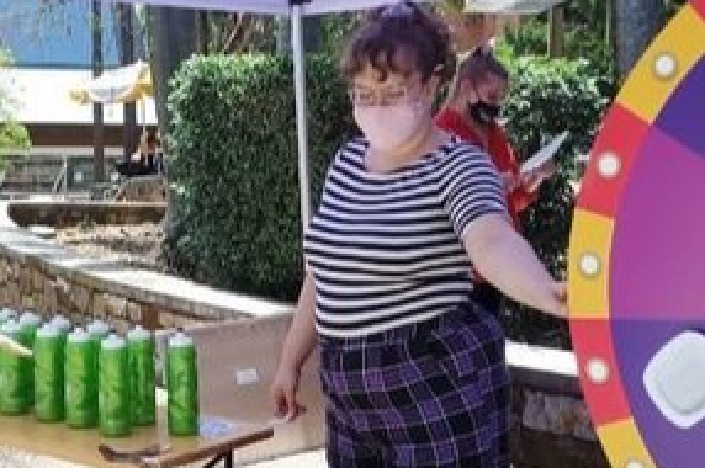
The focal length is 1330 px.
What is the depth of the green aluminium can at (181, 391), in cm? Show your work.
Endpoints: (179, 332), (183, 437)
Actual span ~ 25.9 cm
Span in the image = sqrt((183 - 179)**2 + (437 - 332)**2) = 105 px
Depth = focal length * actual span / span in the image = 1330 * 25.9 / 105 = 328.1 cm
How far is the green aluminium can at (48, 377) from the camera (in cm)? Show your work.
Endpoints: (52, 318), (46, 422)
Actual span ~ 26.7 cm
Span in the image = sqrt((52 - 46)**2 + (422 - 318)**2) = 104 px
Depth = focal length * actual span / span in the image = 1330 * 26.7 / 104 = 341.5 cm
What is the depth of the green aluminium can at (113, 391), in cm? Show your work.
Endpoints: (115, 334), (115, 436)
Actual span ~ 25.1 cm
Span in the image = 436 - 334 = 102 px
Depth = focal length * actual span / span in the image = 1330 * 25.1 / 102 = 327.3 cm
